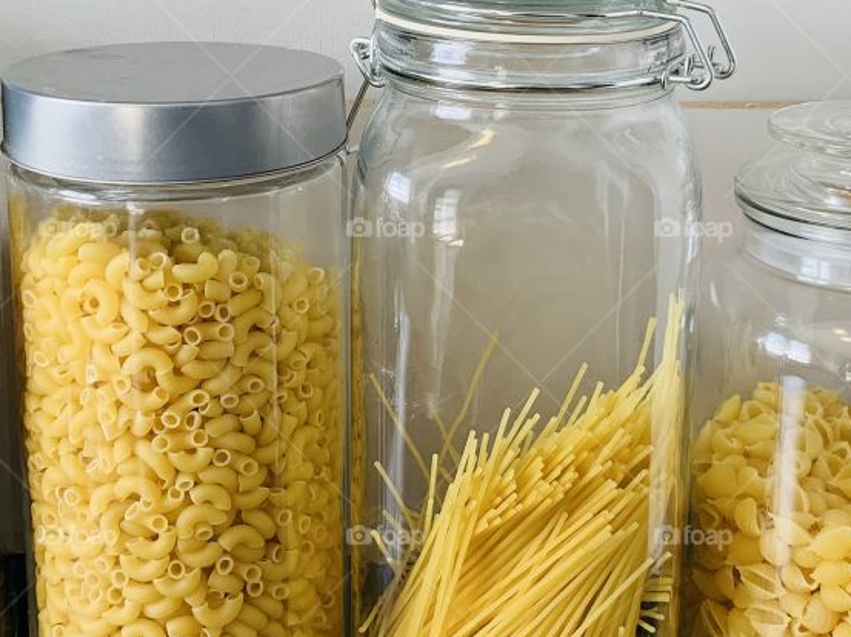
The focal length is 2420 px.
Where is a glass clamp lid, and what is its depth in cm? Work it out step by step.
Pixel: (537, 25)
Edge pixels: (376, 17), (727, 40)
Apparent span = sqrt((727 - 376)^2 + (40 - 17)^2) = 352 px
Real span: about 11.1 cm
Distance = focal length * real span / apparent span = 2420 * 11.1 / 352 = 76.3 cm
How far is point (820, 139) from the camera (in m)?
0.782
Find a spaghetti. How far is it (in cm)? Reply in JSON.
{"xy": [540, 574], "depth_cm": 76.5}
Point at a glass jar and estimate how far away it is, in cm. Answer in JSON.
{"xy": [523, 356], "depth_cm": 82.6}
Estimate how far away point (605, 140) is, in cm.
78.2
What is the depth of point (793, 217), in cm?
77.3
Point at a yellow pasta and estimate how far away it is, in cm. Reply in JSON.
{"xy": [183, 480], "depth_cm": 75.1}
